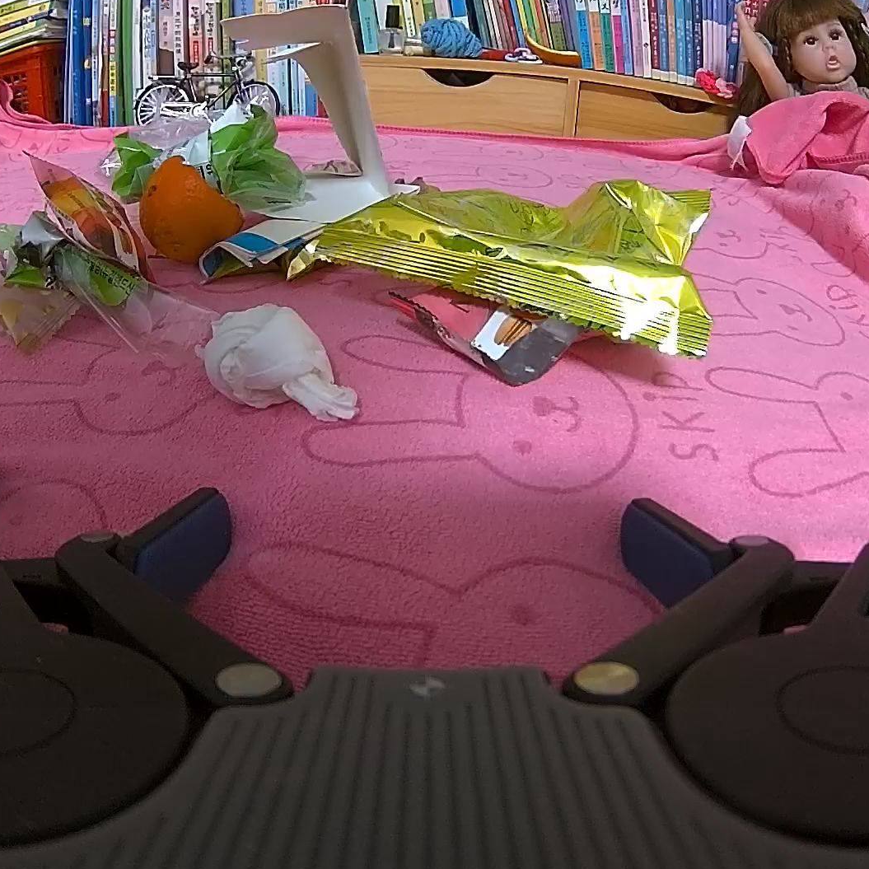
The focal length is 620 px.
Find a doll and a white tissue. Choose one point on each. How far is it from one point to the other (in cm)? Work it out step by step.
Doll: at (818, 34), depth ≈ 42.1 cm
White tissue: at (264, 357), depth ≈ 17.4 cm
Offset across the image ≈ 50.1 cm
Depth offset = 42.1 - 17.4 = 24.7 cm
Total distance = √(offset across the image² + depth offset²) = √(50.1² + 24.7²) = 55.9 cm
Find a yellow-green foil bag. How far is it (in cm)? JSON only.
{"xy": [599, 263], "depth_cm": 17.9}
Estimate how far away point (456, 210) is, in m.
0.23
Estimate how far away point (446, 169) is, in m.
0.47
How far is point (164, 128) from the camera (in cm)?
30.2
